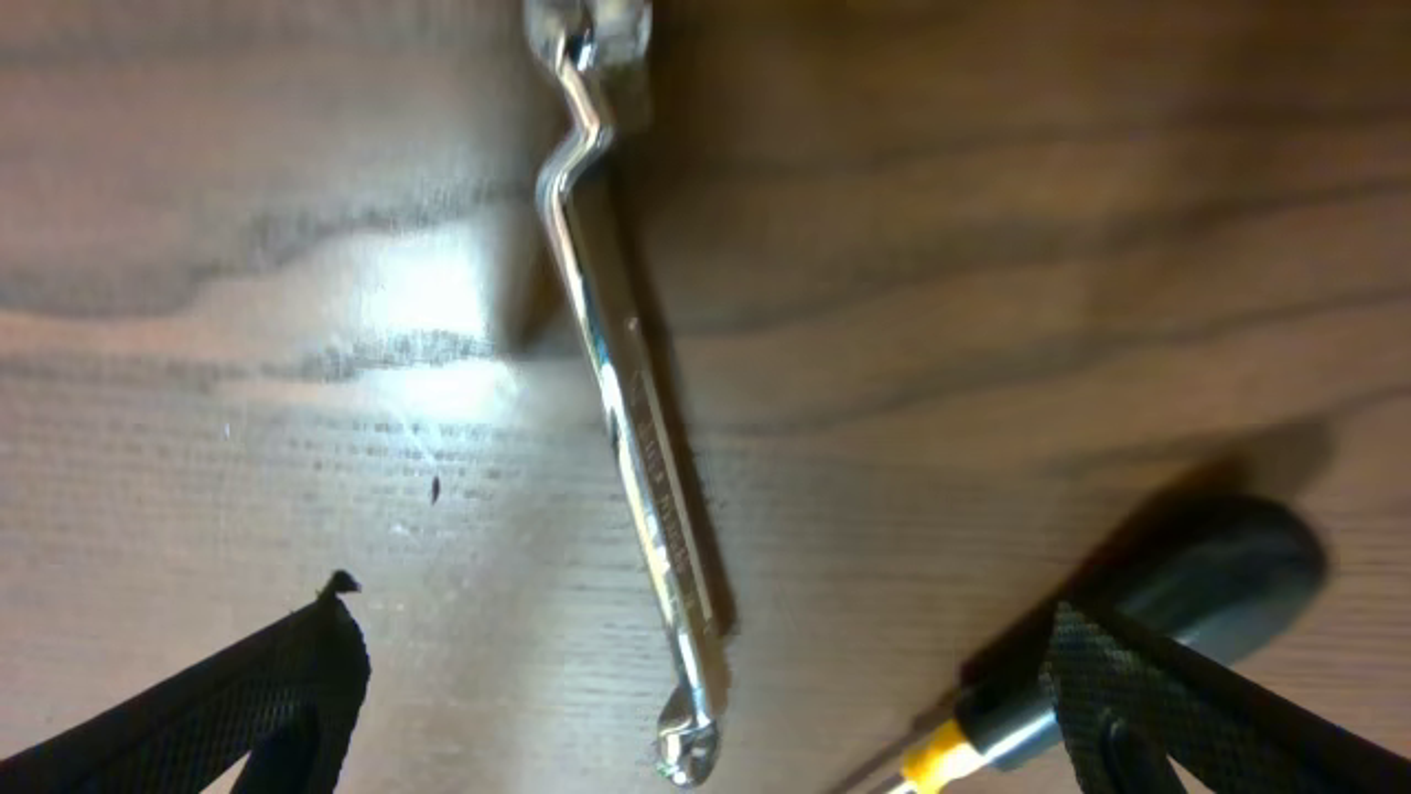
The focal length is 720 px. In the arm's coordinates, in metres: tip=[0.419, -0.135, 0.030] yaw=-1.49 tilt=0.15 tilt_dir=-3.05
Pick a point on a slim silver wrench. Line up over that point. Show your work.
Slim silver wrench: at (642, 466)
Where the gripper would land: (699, 463)
Offset right in the image ≈ -0.010 m
Offset up in the image ≈ 0.005 m
Image right, in the arm's axes = (cos(yaw), sin(yaw)) = (cos(-1.49), sin(-1.49)) = (0.081, -0.997)
Image up, in the arm's axes = (-sin(yaw), cos(yaw)) = (0.997, 0.081)
Move = offset right × image right + offset up × image up = -0.010 × (0.081, -0.997) + 0.005 × (0.997, 0.081) = (0.004, 0.010) m
Goal = tip + move = (0.419, -0.135) + (0.004, 0.010) = (0.423, -0.125) m
Distance to move = √(0.004² + 0.010²) = 0.011 m
Lined up already (within 0.02 m)? 0.011 < 0.02, so yes
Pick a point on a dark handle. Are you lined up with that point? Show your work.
Dark handle: at (1202, 578)
Where the gripper would land: (699, 463)
Offset right in the image ≈ 0.087 m
Offset up in the image ≈ -0.013 m
Image right, in the arm's axes = (cos(yaw), sin(yaw)) = (cos(-1.49), sin(-1.49)) = (0.081, -0.997)
Image up, in the arm's axes = (-sin(yaw), cos(yaw)) = (0.997, 0.081)
Move = offset right × image right + offset up × image up = 0.087 × (0.081, -0.997) + (-0.013) × (0.997, 0.081) = (-0.006, -0.088) m
Goal = tip + move = (0.419, -0.135) + (-0.006, -0.088) = (0.413, -0.223) m
Distance to move = √((-0.006)² + (-0.088)²) = 0.088 m
Lined up (within 0.02 m)? 0.088 ≥ 0.02, so no
